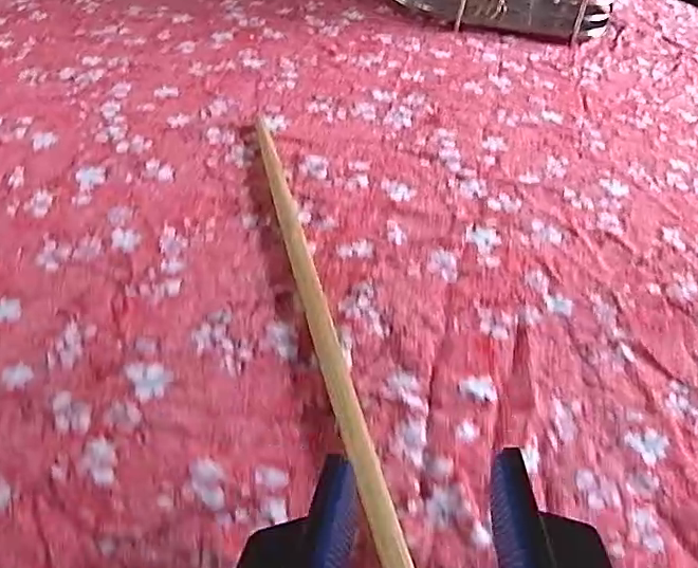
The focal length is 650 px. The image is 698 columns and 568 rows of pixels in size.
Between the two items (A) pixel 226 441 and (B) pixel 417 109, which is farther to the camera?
(B) pixel 417 109

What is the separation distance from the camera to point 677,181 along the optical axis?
0.865ft

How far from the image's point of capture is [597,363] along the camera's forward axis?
0.595ft

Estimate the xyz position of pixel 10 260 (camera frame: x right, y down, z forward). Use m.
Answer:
(-0.107, -0.008, 0.187)

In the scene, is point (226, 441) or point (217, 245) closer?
point (226, 441)

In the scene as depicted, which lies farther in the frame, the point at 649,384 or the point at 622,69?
the point at 622,69

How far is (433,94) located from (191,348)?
17.4 centimetres

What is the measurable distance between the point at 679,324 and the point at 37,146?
0.800 feet

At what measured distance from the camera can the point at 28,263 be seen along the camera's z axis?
187mm

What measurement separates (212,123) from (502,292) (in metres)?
0.13

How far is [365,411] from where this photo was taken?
0.16 m

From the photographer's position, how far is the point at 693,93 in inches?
13.60

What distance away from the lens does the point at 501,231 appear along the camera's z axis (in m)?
0.22

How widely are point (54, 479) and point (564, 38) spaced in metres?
0.36

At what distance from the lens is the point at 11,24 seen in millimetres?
312

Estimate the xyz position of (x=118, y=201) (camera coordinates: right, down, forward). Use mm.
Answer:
(-78, -28, 211)

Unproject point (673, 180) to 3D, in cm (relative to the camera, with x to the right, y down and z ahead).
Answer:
(14.3, -4.8, 26.3)

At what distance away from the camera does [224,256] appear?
0.20 meters

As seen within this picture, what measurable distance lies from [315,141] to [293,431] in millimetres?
128

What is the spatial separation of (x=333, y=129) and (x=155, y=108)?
0.246ft

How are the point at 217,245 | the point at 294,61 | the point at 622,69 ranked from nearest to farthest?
the point at 217,245
the point at 294,61
the point at 622,69

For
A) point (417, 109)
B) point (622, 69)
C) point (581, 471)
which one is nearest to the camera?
point (581, 471)

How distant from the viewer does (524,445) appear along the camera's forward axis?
0.16 meters
